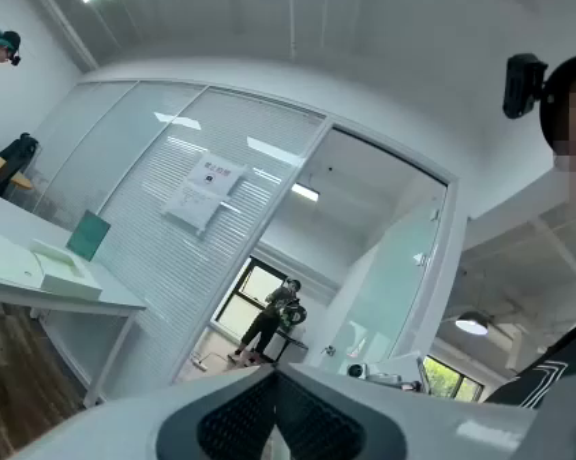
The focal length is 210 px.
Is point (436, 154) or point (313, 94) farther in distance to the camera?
point (313, 94)

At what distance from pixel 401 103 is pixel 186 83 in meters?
1.932

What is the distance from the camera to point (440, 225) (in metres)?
1.098

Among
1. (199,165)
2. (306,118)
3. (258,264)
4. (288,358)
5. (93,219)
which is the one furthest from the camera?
(258,264)

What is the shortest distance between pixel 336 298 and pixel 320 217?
1.604 m

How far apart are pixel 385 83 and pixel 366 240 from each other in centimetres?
278.5

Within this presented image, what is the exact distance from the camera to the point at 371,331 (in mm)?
1200

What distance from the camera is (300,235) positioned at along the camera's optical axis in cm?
398.8

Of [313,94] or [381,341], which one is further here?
[313,94]

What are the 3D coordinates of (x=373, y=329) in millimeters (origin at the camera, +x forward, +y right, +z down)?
(1195, 567, 636)

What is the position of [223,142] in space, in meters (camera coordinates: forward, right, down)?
(1.355, -0.435, -0.608)

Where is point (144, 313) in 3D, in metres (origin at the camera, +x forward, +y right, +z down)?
(0.926, -0.796, 0.436)

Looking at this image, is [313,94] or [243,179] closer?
[243,179]

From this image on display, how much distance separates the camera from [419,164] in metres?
1.252

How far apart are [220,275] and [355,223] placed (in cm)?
332.4

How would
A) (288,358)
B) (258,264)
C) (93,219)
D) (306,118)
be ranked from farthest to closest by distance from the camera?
(258,264), (288,358), (306,118), (93,219)

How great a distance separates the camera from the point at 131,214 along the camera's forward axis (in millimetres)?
1164

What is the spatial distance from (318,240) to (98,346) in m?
3.597

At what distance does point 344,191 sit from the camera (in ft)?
11.460

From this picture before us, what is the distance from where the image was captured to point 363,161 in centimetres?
286.9

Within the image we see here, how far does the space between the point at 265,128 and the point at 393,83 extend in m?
1.279

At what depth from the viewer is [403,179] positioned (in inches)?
107.17

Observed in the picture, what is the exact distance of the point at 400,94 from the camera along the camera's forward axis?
5.045ft
